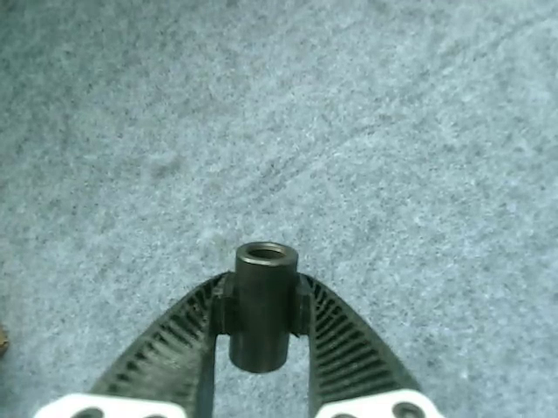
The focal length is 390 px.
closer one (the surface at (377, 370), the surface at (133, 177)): The surface at (377, 370).
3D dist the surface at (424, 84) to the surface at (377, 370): 12.9 cm.
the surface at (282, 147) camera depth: 18.0 cm.
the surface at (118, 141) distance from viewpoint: 20.2 cm.
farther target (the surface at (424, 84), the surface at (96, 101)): The surface at (96, 101).
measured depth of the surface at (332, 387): 8.1 cm.
